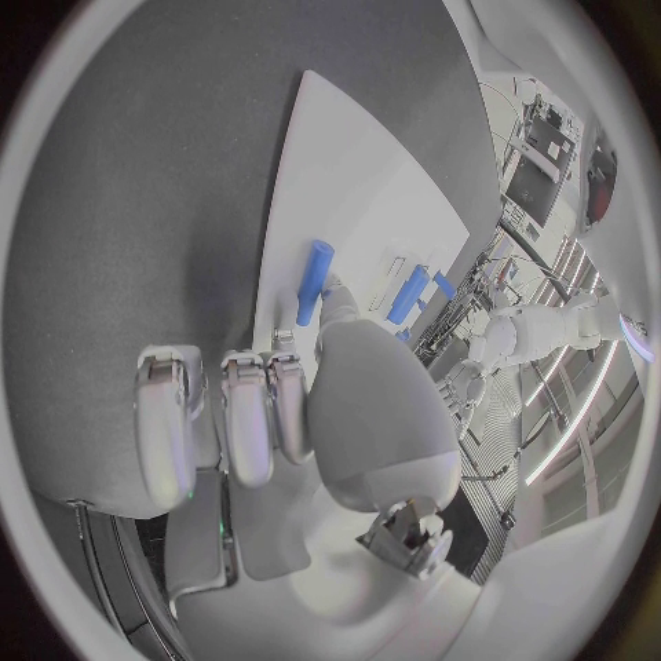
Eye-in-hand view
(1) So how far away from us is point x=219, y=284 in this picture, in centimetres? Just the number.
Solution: 9.6
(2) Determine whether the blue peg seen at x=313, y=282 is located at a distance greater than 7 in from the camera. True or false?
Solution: False.
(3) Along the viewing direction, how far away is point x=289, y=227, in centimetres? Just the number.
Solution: 9.7
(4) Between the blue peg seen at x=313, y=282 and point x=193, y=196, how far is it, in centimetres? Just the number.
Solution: 7.6
